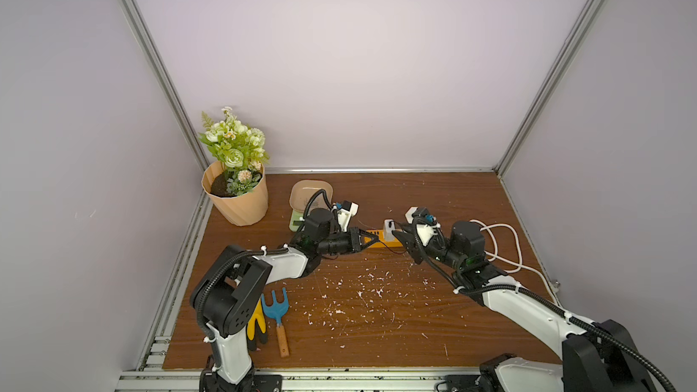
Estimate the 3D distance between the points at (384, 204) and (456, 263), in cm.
46.4
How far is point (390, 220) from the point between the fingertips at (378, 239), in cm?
11.9
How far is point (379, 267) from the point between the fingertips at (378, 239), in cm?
14.2
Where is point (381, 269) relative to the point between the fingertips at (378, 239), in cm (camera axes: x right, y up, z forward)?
2.4, -10.5, 9.8
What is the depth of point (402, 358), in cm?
80.2
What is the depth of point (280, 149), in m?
1.383
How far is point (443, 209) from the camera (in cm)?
112.2
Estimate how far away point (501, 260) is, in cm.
96.8
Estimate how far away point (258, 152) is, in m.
0.943
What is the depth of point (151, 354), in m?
0.844
